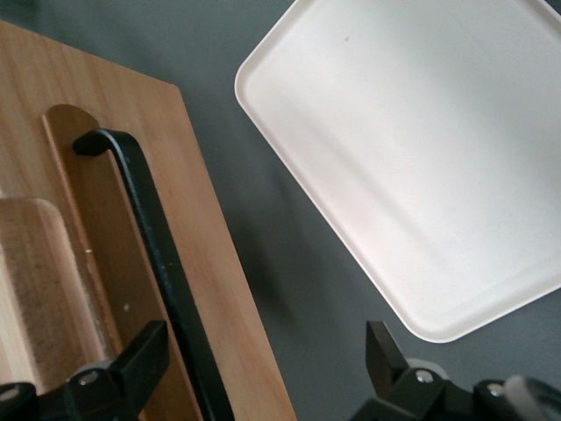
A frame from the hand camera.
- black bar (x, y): (150, 254)
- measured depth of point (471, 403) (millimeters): 91
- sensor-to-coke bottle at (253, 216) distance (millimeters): not found
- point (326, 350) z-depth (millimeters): 404
